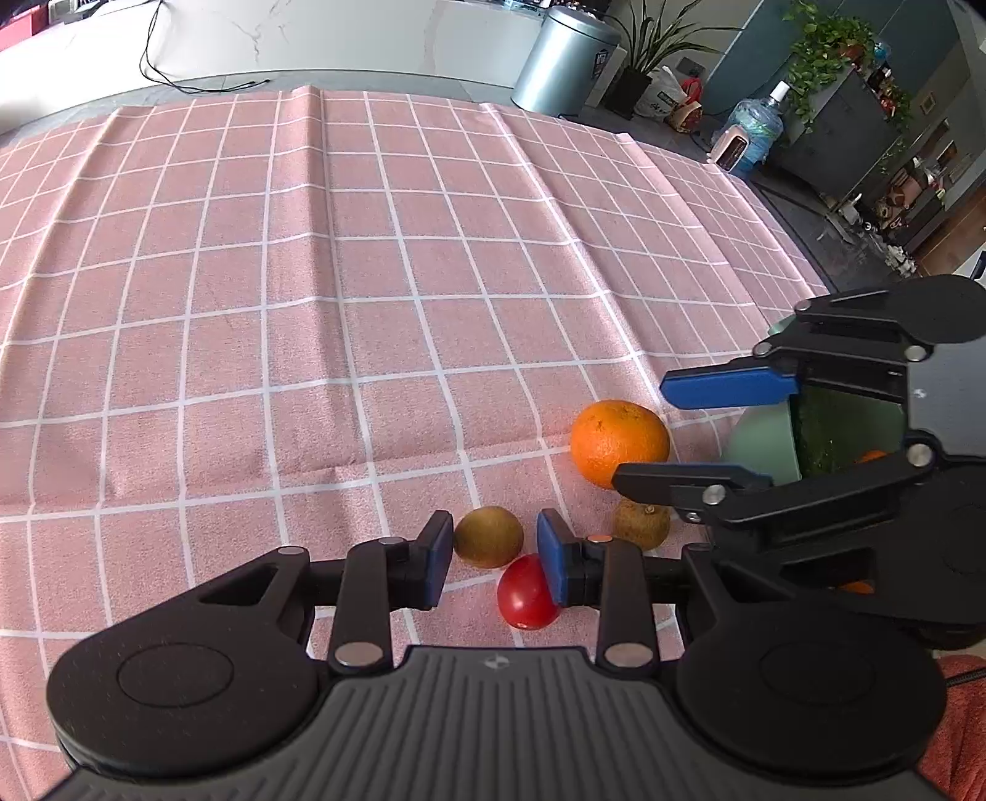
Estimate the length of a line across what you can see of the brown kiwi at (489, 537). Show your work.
Physical size ≈ 2.3 cm
Opposite edges: (489, 506), (489, 569)
Size in the image = 569 - 506 = 63 px
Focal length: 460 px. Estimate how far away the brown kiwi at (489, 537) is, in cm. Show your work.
Distance = focal length * physical size / size in the image = 460 * 2.3 / 63 = 16.8 cm
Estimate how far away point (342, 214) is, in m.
0.237
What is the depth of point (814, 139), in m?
1.822
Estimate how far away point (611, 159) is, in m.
0.391
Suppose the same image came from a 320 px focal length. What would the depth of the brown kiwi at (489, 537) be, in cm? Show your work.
Distance = focal length * physical size / size in the image = 320 * 2.3 / 63 = 11.7 cm
